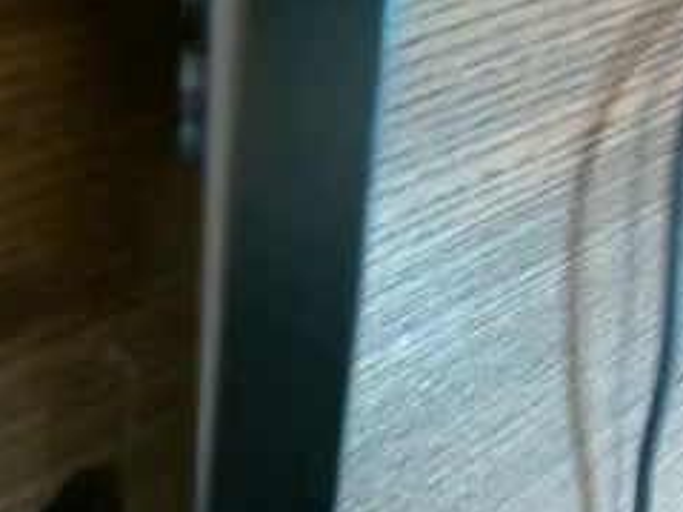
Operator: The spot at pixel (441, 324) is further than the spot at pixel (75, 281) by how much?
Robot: 0.063 m.
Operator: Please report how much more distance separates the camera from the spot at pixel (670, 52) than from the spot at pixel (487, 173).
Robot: 0.029 m.
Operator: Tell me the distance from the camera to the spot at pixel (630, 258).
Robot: 0.215 m.
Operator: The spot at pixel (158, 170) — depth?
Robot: 0.110 m.
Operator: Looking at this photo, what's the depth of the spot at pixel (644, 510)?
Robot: 0.280 m.
